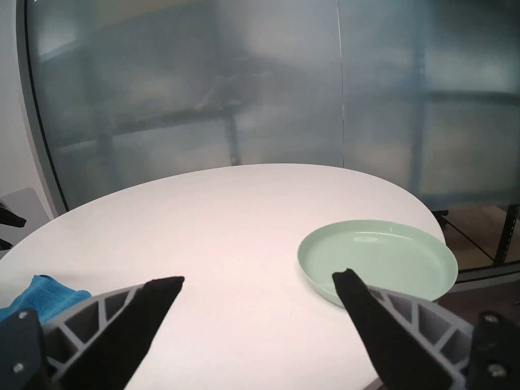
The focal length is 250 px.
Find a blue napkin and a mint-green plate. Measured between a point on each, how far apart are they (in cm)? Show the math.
Blue napkin: pixel (47, 296), depth ≈ 28.8 cm
Mint-green plate: pixel (393, 256), depth ≈ 31.0 cm
Gap across the image ≈ 45.9 cm
Depth gap = 31.0 − 28.8 = 2.2 cm
Total distance = √(gap across the image² + depth gap²) = √(45.9² + 2.2²) = 46.0 cm
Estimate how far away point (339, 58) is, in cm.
84.8
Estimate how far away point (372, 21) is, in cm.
78.2
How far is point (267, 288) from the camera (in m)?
0.289
